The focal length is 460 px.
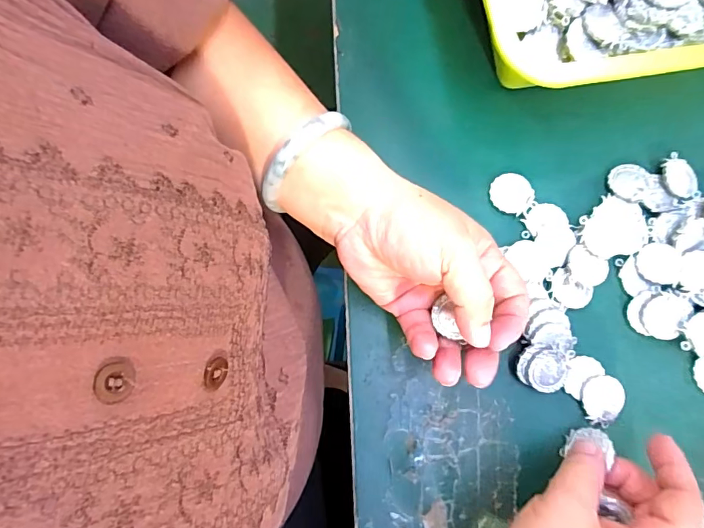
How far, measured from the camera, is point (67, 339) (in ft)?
0.463

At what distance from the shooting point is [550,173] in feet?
1.038

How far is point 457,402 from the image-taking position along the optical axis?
0.289m

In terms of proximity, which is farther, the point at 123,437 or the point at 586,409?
the point at 586,409

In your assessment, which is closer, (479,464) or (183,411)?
(183,411)

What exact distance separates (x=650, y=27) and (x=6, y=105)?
0.319 metres

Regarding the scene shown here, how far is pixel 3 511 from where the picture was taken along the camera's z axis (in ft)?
0.415

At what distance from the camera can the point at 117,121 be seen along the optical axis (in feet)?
0.523

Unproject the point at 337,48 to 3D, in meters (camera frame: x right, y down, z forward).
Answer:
(-0.011, -0.154, 0.327)

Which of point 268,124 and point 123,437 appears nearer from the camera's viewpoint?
point 123,437

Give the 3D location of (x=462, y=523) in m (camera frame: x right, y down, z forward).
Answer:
(0.067, 0.156, 0.276)

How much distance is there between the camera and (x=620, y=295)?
0.992 ft

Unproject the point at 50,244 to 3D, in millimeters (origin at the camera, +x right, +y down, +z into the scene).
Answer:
(-89, -6, 136)

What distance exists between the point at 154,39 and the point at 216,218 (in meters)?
0.101

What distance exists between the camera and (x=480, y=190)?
31.3 centimetres

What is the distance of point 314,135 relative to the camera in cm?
24.4

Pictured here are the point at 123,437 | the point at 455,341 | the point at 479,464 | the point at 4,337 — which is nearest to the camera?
the point at 4,337

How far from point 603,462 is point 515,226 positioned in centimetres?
14.9

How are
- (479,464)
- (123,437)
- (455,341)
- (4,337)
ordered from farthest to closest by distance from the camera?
(479,464) → (455,341) → (123,437) → (4,337)

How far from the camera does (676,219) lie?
30.6cm

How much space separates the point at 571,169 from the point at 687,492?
0.659ft

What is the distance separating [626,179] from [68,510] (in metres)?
0.351

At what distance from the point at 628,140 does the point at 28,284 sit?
36.0cm
